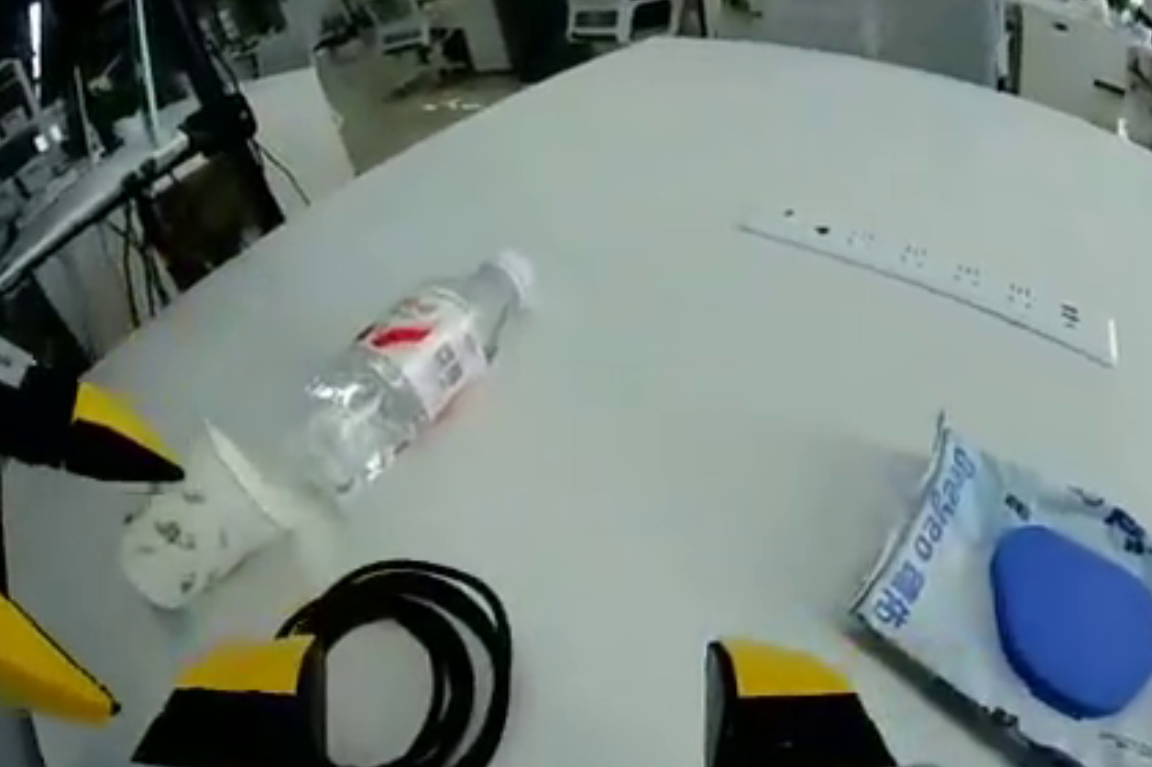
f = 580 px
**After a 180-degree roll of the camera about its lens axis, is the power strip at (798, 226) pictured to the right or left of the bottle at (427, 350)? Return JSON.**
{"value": "left"}

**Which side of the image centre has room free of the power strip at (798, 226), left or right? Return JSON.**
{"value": "left"}

